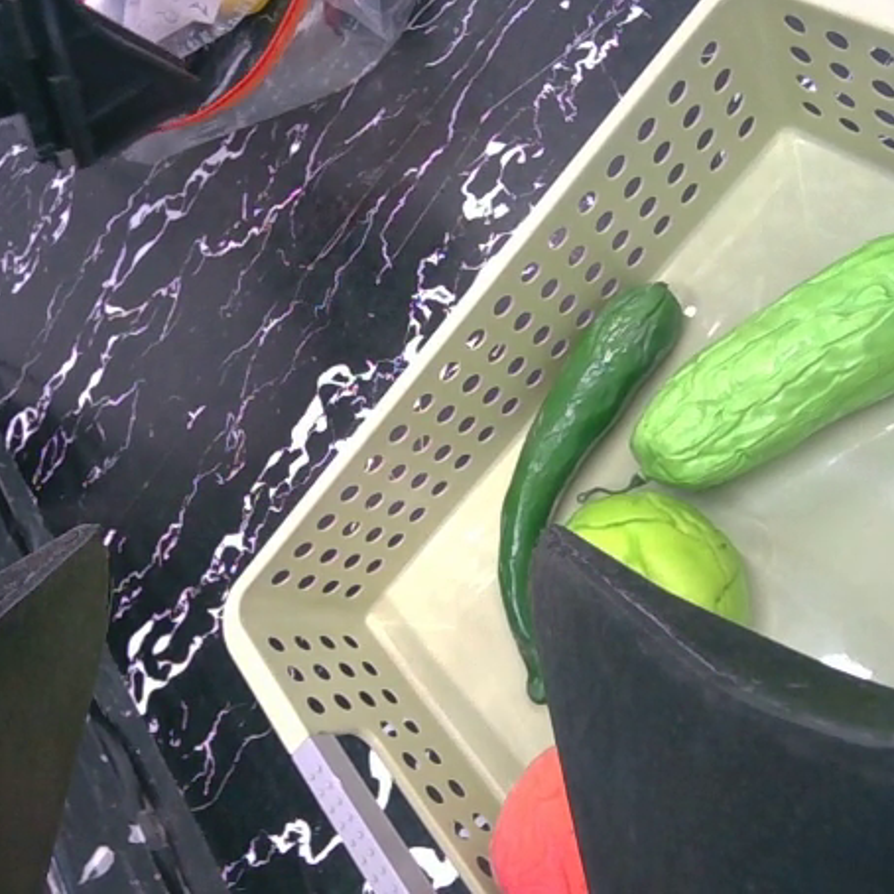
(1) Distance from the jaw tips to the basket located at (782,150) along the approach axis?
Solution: 0.204 m
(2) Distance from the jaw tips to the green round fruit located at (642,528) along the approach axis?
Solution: 0.064 m
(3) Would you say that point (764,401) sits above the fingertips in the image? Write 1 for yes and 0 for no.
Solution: 1
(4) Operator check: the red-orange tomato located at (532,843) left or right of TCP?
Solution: right
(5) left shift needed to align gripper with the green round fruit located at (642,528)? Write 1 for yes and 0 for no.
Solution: 0
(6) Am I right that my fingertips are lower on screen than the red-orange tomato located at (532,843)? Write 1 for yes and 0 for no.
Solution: 0
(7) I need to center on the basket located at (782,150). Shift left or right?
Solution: right
